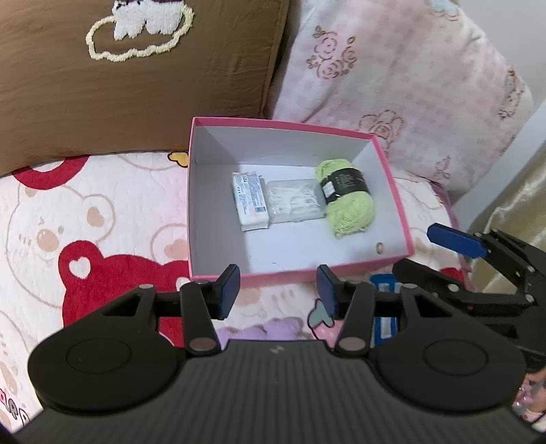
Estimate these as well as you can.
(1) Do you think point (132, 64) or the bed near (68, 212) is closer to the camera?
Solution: point (132, 64)
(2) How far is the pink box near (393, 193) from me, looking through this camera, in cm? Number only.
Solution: 36
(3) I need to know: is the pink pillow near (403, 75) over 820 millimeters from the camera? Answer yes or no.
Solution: no
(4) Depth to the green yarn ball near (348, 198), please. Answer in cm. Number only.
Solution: 37
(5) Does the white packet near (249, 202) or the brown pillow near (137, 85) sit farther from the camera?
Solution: white packet
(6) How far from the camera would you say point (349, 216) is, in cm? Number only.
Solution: 37
